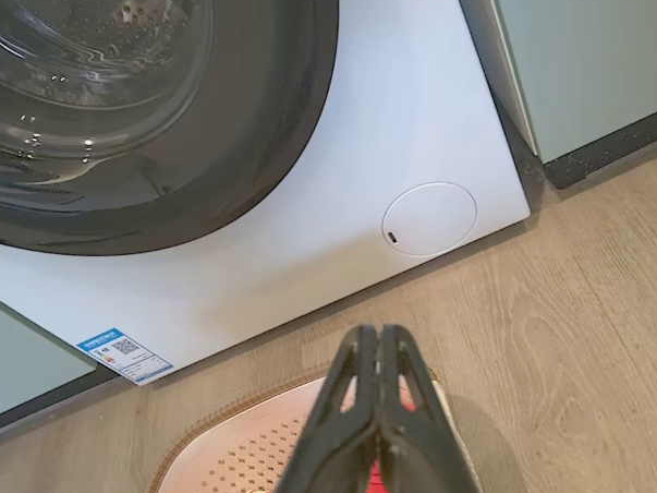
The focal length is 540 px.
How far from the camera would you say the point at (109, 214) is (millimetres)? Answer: Roughly 556 mm.
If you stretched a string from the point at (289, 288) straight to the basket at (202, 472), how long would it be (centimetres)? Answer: Roughly 24.4 cm.
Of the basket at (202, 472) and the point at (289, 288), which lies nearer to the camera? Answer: The basket at (202, 472).
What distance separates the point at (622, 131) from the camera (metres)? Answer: Roughly 0.584 m.
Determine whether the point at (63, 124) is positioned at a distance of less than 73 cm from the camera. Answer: Yes.
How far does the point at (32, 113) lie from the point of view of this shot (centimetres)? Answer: Roughly 52.5 cm.
